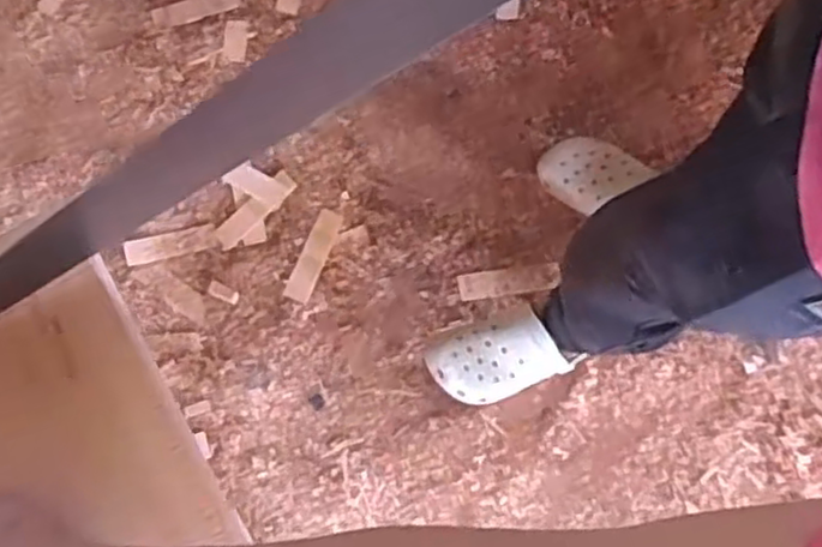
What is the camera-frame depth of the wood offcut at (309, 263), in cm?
127.8
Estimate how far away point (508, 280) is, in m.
1.27
